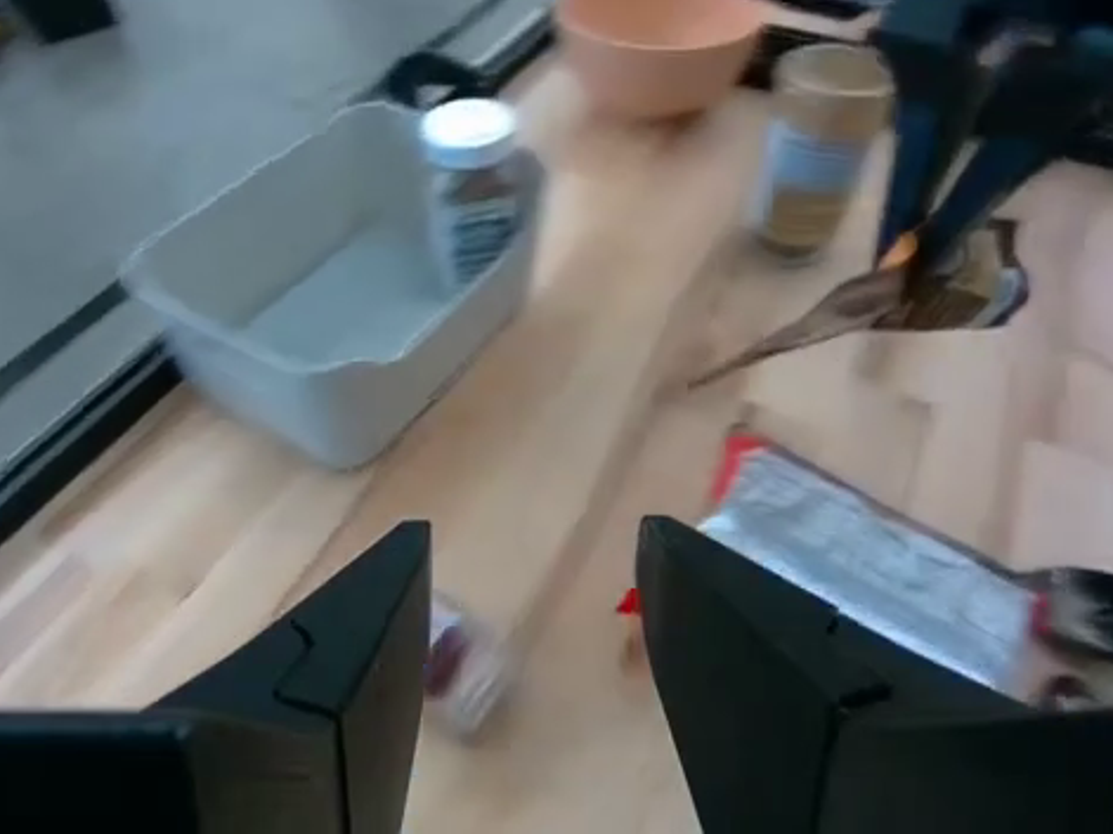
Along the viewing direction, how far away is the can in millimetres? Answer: 407 millimeters
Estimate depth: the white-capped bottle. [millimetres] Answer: 382 millimeters
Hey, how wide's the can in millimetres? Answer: 51 millimeters
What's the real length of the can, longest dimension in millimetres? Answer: 113 millimeters
